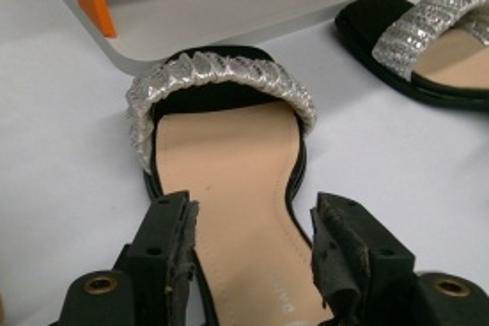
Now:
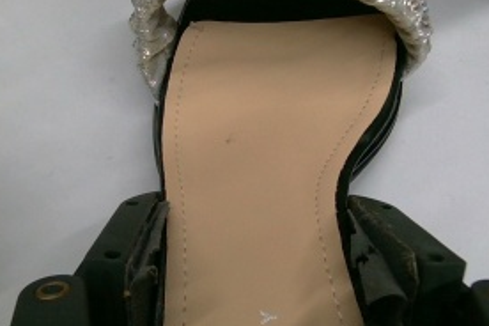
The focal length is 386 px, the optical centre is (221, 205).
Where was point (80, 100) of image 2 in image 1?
[86, 169]
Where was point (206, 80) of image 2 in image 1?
[181, 151]
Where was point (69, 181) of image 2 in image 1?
[84, 226]
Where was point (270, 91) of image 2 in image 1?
[224, 156]
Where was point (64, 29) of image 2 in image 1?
[68, 120]
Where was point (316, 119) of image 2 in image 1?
[257, 172]
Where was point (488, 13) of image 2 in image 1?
[355, 104]
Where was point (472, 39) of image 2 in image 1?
[348, 120]
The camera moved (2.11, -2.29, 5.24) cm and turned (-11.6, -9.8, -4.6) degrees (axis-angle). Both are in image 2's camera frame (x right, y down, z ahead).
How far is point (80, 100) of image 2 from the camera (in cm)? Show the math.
Same point in image 1: (86, 169)
Lens distortion: small
Without the rotation = (86, 169) rotated by (11.6, 9.8, 4.6) degrees = (159, 83)
Parallax in x = 159 - 80 = 79 px
Pixels from centre = 159 - 221 = -62 px
Depth = (focal length · move right - pixels from centre · move ahead) / parallax = (386 · 2.11 - (-62) · 5.24) / 79 = (814.46 - (-324.88)) / 79 = 1139.34 / 79 = 14.4 cm
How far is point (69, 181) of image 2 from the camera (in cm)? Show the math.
Same point in image 1: (84, 226)
Lens distortion: small
Without the rotation = (84, 226) rotated by (11.6, 9.8, 4.6) degrees = (156, 140)
Parallax in x = 156 - 69 = 87 px
Pixels from centre = 156 - 221 = -65 px
Depth = (focal length · move right - pixels from centre · move ahead) / parallax = (386 · 2.11 - (-65) · 5.24) / 87 = (814.46 - (-340.6)) / 87 = 1155.06 / 87 = 13.3 cm
